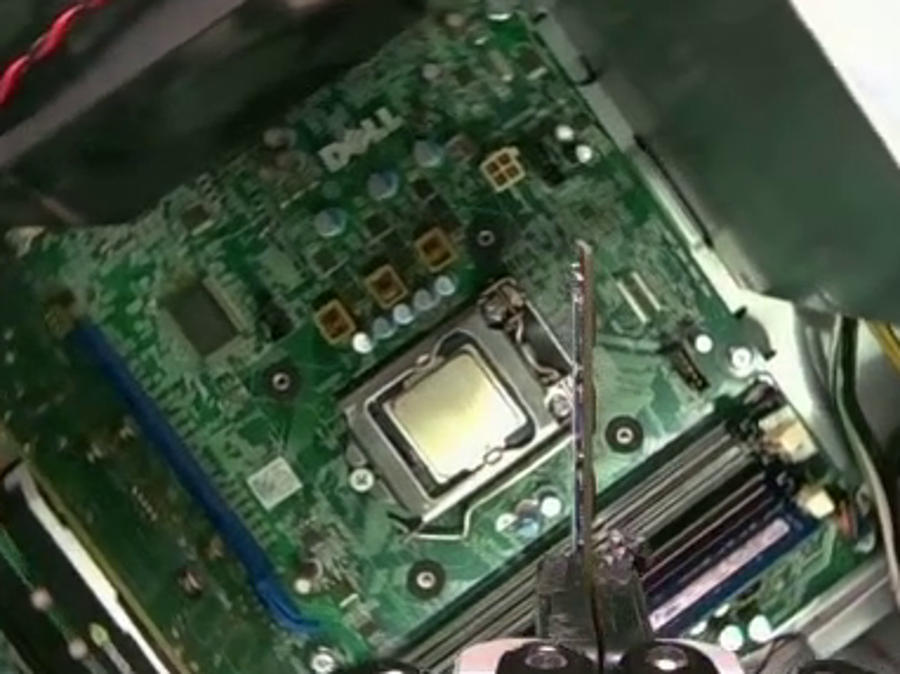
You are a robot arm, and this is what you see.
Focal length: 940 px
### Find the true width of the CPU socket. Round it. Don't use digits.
seven centimetres

